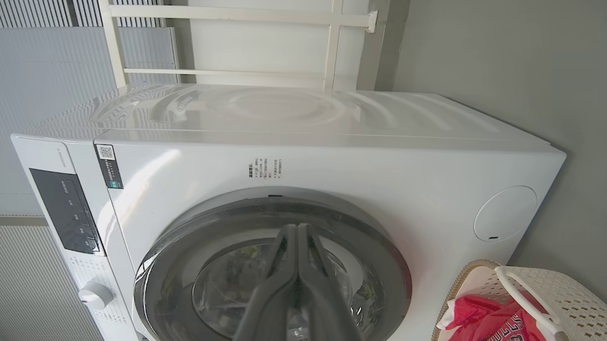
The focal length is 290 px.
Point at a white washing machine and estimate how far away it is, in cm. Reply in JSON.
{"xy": [175, 170], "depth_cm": 37.5}
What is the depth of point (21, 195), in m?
1.20
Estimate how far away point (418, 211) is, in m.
0.42
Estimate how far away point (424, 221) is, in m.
0.43
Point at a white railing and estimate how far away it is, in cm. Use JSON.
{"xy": [332, 19], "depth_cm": 91.7}
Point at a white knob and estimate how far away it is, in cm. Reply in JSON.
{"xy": [94, 294], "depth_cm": 48.7}
